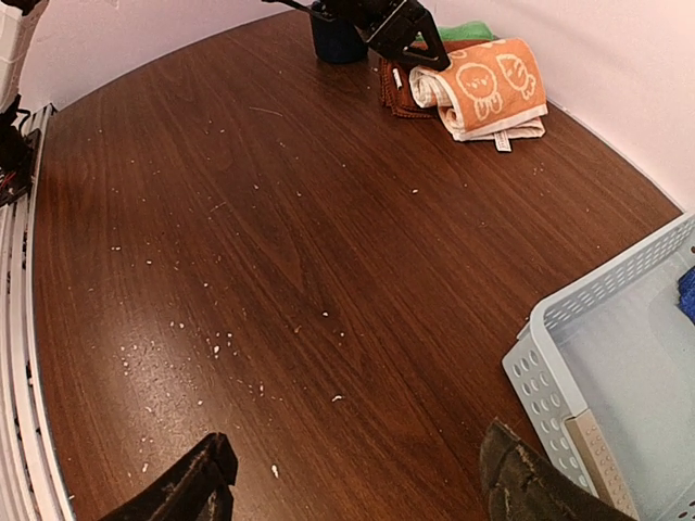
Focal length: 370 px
Q1. Relative to the camera, is the dark blue mug @ (x=335, y=38) nearer than point (x=437, y=343)? Reply YES or NO.
A1. NO

Q2. Relative to the camera, is point (x=525, y=135) nearer than point (x=64, y=64)? Reply YES or NO.
A2. YES

Q3. Relative to the camera, is point (x=604, y=499) nearer than point (x=531, y=506)? Reply YES or NO.
A3. NO

Q4. distance from the dark blue mug @ (x=335, y=38) to point (x=531, y=506)? Round it. Spell it out.
A4. fifty-five centimetres

Q5. For this image, determine the depth of point (x=578, y=265). Round it. Spell it out.
A5. thirty centimetres

Q6. So how far away from us is point (x=616, y=237) in this picture? Round it. Spell it out.
A6. thirty-one centimetres

